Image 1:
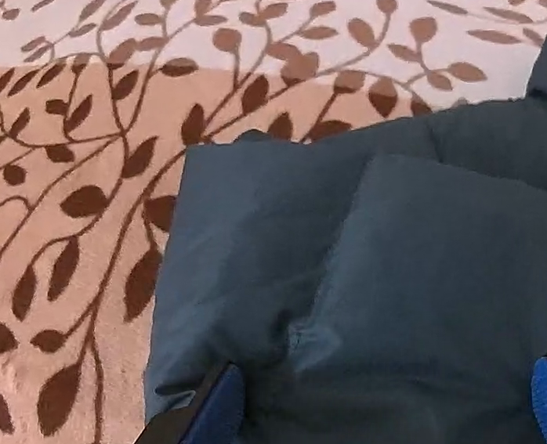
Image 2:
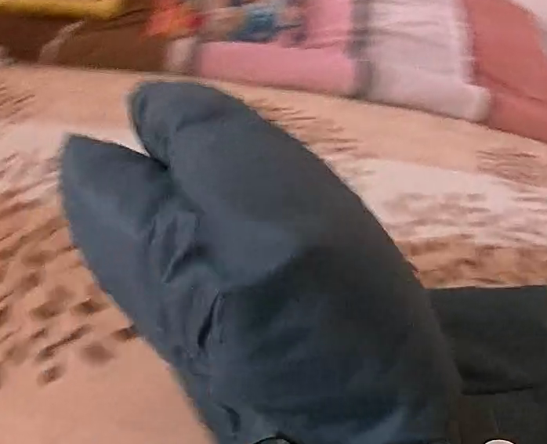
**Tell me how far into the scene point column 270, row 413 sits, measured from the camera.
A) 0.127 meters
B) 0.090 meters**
B

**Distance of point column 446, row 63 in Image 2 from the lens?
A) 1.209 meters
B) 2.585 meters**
A

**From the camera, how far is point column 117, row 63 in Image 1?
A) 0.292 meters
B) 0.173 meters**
A

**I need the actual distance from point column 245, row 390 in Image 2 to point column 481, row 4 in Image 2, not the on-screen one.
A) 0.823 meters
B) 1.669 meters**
B

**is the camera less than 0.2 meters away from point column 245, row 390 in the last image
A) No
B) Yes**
B

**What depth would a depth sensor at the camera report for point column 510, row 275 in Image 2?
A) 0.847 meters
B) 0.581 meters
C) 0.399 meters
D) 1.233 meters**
B

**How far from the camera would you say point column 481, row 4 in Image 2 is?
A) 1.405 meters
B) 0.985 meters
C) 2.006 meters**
A

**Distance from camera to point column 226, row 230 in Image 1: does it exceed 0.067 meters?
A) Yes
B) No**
A

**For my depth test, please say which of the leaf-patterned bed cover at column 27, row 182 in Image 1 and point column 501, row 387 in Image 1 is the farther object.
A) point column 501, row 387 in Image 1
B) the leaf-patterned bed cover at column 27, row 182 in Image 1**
B

